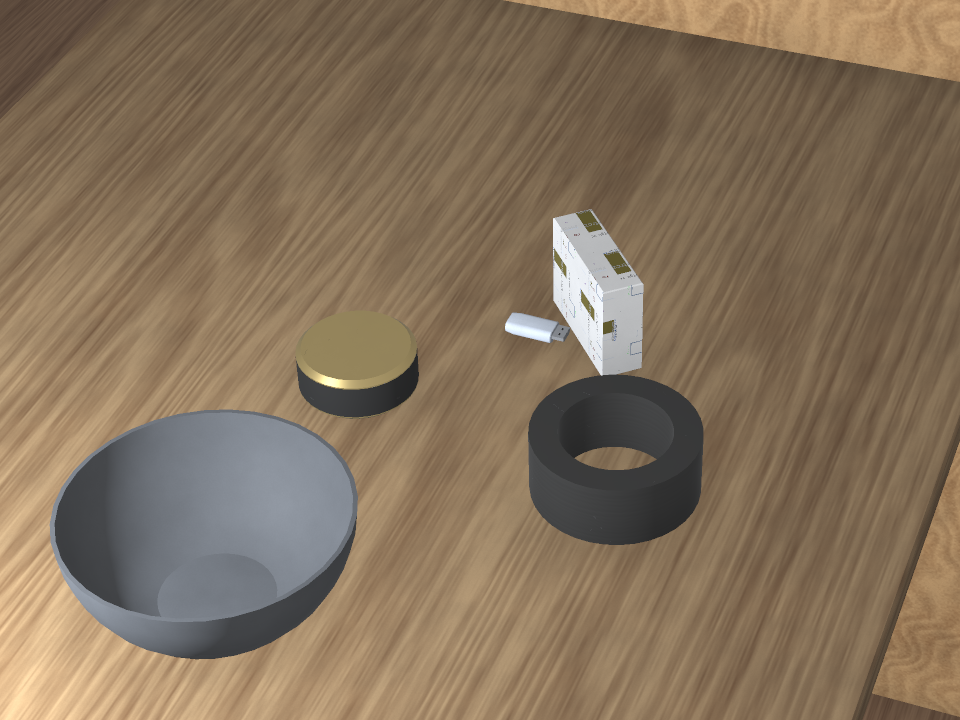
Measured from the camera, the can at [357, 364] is 151 cm away.
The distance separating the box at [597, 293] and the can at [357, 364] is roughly 17 cm.
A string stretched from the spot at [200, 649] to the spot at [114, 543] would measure 13 cm.
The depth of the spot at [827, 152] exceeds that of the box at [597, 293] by 24 cm.
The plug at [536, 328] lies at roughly 157 cm from the camera.
